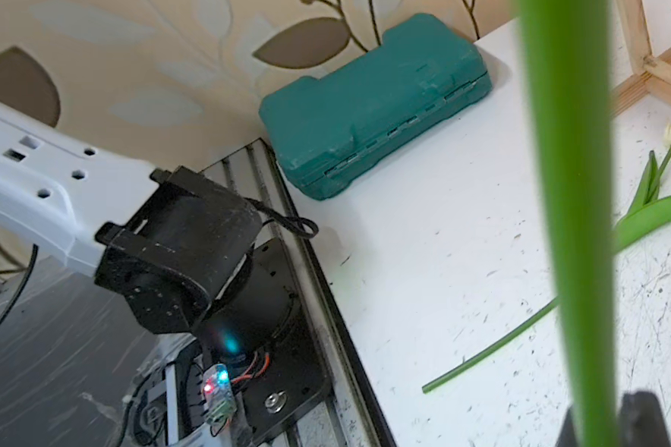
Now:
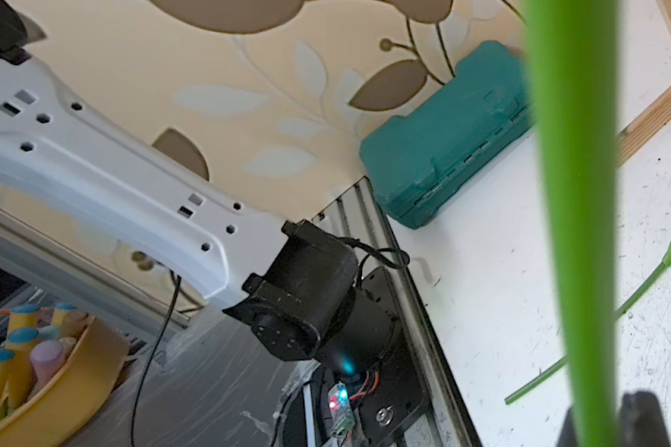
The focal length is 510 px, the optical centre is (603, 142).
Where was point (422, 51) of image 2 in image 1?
[348, 11]
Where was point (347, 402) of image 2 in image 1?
[227, 385]
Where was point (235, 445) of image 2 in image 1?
[65, 433]
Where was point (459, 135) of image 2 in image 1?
[386, 106]
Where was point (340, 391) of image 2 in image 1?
[219, 373]
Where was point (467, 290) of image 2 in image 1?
[379, 271]
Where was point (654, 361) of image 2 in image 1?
hidden
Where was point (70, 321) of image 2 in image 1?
out of view
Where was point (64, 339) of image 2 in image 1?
out of view
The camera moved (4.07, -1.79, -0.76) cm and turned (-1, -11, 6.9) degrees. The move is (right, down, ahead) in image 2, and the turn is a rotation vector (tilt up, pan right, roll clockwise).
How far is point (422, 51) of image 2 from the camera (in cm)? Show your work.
In image 1: (348, 11)
Lens distortion: small, but non-square pixels can throw off triangulation
Depth ≈ 72.9 cm
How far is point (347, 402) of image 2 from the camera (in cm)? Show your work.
In image 1: (227, 385)
Lens distortion: small, but non-square pixels can throw off triangulation
Depth ≈ 45.3 cm
